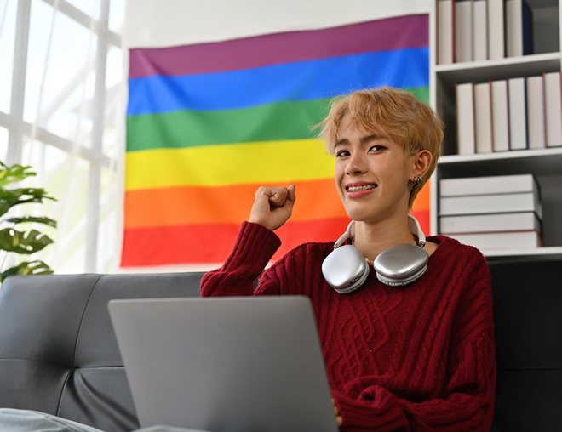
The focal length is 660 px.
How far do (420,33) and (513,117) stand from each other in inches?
26.5

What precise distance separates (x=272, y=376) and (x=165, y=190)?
2.10 meters

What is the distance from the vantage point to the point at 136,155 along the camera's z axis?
2969mm

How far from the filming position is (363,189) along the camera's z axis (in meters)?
1.43

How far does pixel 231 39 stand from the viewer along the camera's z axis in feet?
9.74

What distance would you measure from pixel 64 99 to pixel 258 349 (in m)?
2.23

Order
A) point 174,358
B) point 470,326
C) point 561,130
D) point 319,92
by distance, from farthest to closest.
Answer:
point 319,92, point 561,130, point 470,326, point 174,358

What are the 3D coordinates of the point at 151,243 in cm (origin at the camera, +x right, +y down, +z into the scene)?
(-56, 12, 289)

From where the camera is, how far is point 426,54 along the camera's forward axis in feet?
8.58

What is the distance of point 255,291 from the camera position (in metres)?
1.49

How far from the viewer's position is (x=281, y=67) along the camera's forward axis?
2850 mm

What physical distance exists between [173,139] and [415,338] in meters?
1.91

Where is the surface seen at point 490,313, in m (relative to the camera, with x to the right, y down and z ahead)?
(0.40, 0.19, 1.27)

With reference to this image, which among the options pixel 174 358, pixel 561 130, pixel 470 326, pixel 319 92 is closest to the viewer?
pixel 174 358

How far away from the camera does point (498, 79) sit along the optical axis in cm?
229

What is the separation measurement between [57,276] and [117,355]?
330 mm

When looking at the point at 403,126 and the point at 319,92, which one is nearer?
the point at 403,126

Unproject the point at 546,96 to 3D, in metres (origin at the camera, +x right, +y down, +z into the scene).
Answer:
(0.85, -0.38, 2.12)

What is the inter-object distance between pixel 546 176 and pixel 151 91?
172 cm

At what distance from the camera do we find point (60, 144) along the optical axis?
275 centimetres

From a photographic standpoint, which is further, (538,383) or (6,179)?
(6,179)

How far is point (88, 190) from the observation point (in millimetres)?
2906

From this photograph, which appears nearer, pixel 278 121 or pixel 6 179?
pixel 6 179
